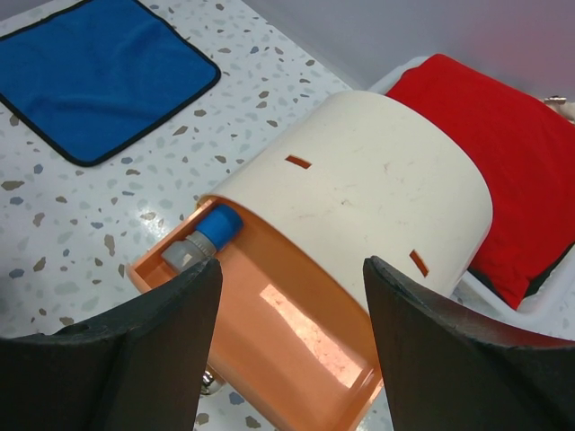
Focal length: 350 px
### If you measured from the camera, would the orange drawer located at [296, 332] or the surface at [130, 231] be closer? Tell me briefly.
The orange drawer located at [296, 332] is the nearer one.

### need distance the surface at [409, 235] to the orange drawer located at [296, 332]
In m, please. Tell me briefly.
Somewhere around 0.113 m.

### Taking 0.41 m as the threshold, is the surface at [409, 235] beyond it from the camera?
No.

